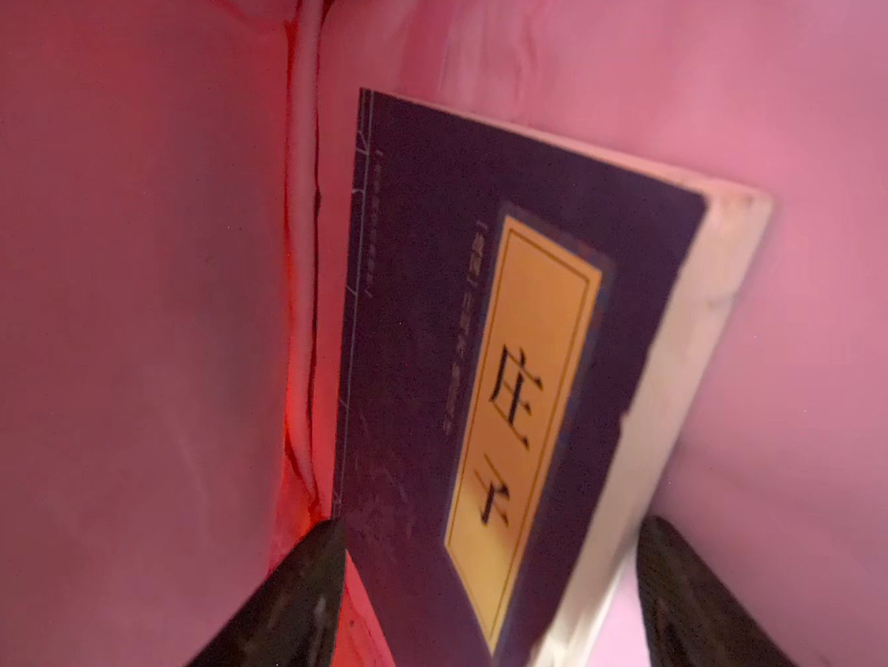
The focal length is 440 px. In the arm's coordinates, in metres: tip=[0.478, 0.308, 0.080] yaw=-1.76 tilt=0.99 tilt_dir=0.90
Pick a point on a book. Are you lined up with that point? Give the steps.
Book: pixel (546, 262)
Spot straight below the gripper: (508, 530)
Offset right in the picture ≈ 0.013 m
Offset up in the picture ≈ 0.055 m
Picture right, in the arm's axes = (cos(yaw), sin(yaw)) = (cos(-1.76), sin(-1.76)) = (-0.188, -0.982)
Picture up, in the arm's axes = (-sin(yaw), cos(yaw)) = (0.982, -0.188)
Move = offset right × picture right + offset up × picture up = 0.013 × (-0.188, -0.982) + 0.055 × (0.982, -0.188) = (0.052, -0.023) m
Goal = tip + move = (0.478, 0.308) + (0.052, -0.023) = (0.530, 0.285) m
Distance to move = √(0.052² + (-0.023)²) = 0.057 m
Lined up (within 0.02 m)? 0.057 ≥ 0.02, so no
